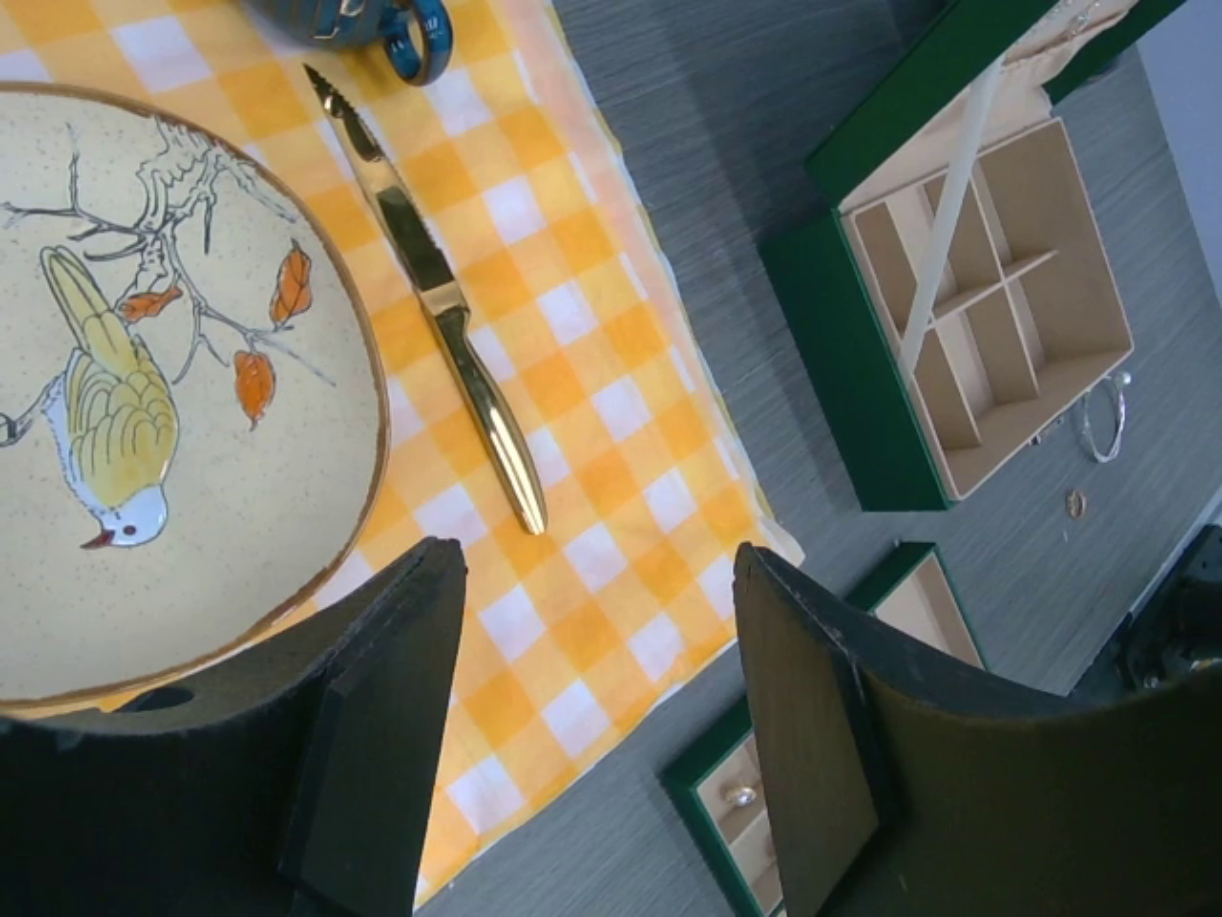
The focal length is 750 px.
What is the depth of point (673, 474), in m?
0.376
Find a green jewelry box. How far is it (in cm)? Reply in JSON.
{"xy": [948, 415], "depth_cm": 46.1}
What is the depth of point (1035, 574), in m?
0.534
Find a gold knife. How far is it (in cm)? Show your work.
Location: (447, 310)
Edges: (342, 96), (545, 522)
Size in the image = √((545 − 342)² + (522 − 96)²) = 472 px
Actual size ≈ 19.9 cm
Depth = focal length × actual size ÷ size in the image = 750 × 19.9 ÷ 472 = 31.6 cm
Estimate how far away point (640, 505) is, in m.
0.365
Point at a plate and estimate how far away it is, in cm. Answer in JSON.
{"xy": [193, 392], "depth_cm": 26.9}
